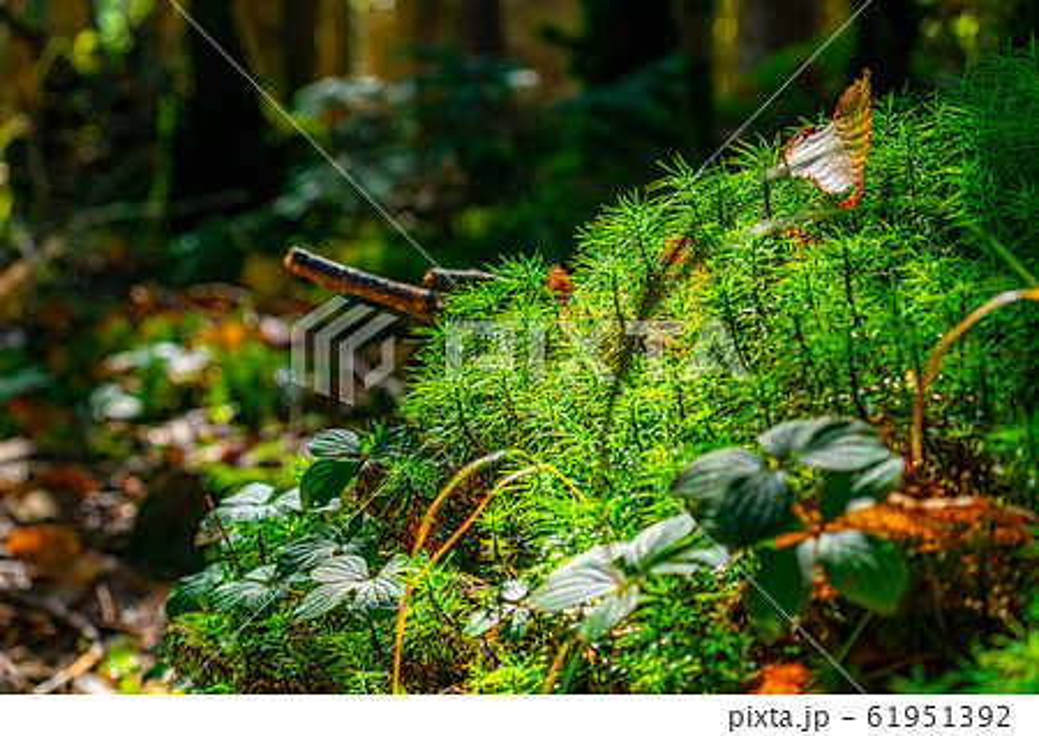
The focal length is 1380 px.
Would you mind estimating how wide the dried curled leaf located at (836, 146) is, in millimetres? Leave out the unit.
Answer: 26
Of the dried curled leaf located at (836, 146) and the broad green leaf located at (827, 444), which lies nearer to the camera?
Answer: broad green leaf
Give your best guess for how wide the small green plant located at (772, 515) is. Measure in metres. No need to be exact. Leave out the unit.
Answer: 0.07
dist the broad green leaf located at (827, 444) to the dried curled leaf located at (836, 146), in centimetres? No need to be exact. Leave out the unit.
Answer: 16
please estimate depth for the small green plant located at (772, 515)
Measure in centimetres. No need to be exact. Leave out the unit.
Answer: 39
